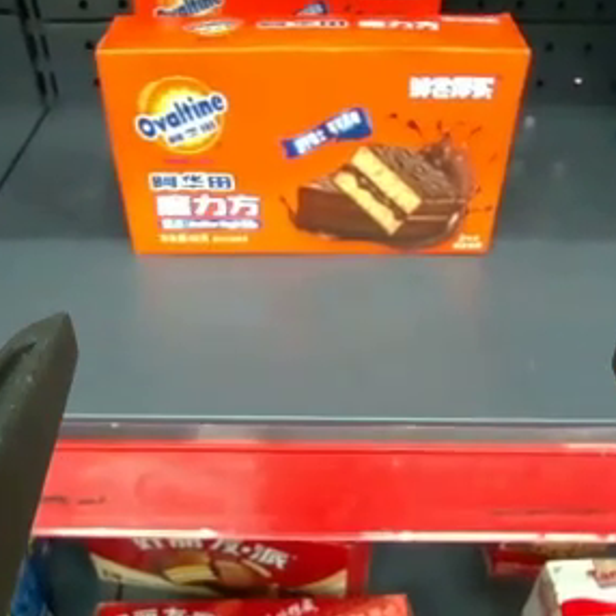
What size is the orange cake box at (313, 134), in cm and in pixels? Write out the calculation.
Actual size ≈ 18.1 cm
Edges: (110, 134), (513, 134)
Size in pixels = 513 - 110 = 403 px
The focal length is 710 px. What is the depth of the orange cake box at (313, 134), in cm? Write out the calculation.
Distance from the camera = focal length * actual size / size in pixels = 710 * 18.1 / 403 = 31.9 cm
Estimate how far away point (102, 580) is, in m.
0.665
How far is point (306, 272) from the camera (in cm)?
33.8
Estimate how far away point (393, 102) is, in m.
0.309
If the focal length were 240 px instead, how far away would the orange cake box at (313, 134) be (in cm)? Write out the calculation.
Distance from the camera = focal length * actual size / size in pixels = 240 * 18.1 / 403 = 10.8 cm
